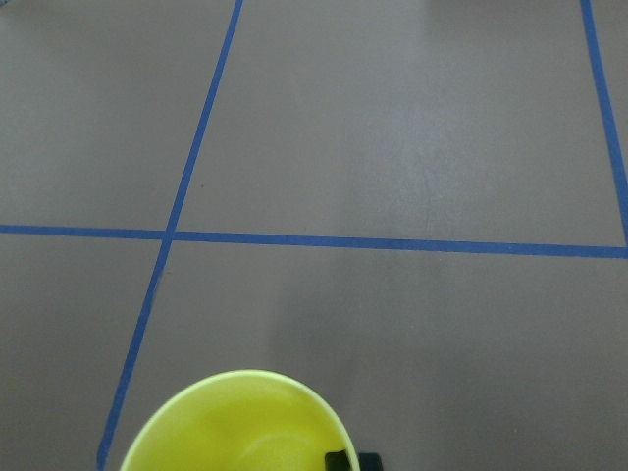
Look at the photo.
farther one between point (291, 74) and point (120, 428):
point (291, 74)
point (291, 74) → point (51, 349) length:
367 millimetres
point (178, 133) distance from lens:
495 millimetres
distance camera to point (277, 320):
382 millimetres
point (605, 59) distance from viewpoint:
443 millimetres
direct distance point (277, 320)–point (120, 428):
151 millimetres
point (51, 349) depth from viewpoint:
405 millimetres
